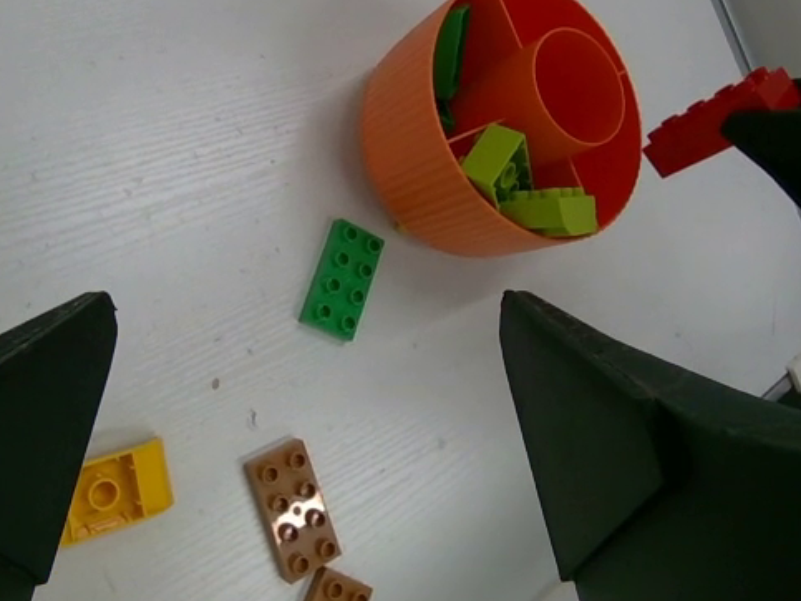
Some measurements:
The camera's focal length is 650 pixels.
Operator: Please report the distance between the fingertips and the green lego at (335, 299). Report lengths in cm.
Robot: Approx. 21 centimetres.
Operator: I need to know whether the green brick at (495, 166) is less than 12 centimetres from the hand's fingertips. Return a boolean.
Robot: False
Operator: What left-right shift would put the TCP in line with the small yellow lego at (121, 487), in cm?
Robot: Left: 9 centimetres.
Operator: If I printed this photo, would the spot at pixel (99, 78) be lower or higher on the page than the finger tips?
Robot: Higher.
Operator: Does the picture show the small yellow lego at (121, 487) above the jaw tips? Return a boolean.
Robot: False.
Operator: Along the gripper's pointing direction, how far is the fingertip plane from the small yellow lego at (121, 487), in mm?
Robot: Approx. 13 millimetres.
